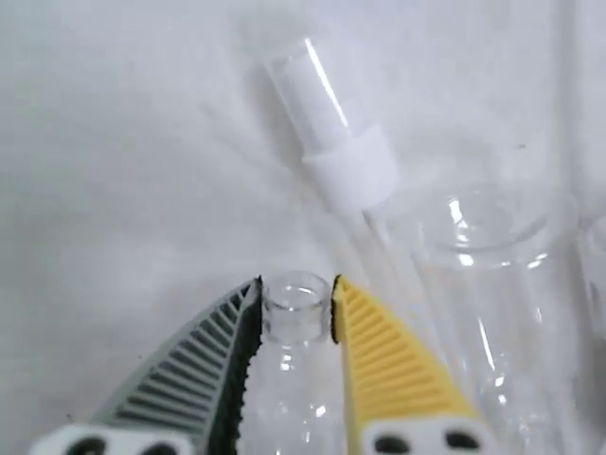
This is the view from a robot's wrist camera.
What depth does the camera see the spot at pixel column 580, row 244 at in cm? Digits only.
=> 15
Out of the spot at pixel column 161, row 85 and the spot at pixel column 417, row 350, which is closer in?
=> spot at pixel column 417, row 350
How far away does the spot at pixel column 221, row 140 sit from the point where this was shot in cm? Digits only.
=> 14
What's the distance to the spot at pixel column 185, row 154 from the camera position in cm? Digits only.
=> 14
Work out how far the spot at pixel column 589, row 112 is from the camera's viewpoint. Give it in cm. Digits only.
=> 13
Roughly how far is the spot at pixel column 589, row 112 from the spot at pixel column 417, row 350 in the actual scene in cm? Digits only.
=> 10
